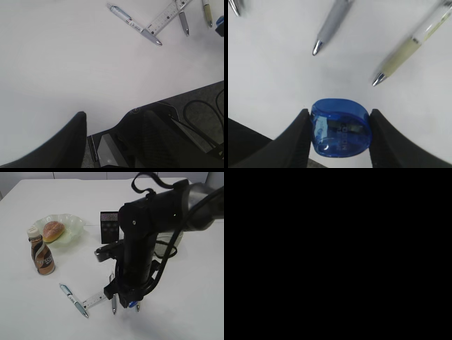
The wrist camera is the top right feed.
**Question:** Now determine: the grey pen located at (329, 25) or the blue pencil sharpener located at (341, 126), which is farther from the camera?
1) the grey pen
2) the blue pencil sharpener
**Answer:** 1)

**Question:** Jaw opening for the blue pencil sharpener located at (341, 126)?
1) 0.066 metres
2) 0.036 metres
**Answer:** 2)

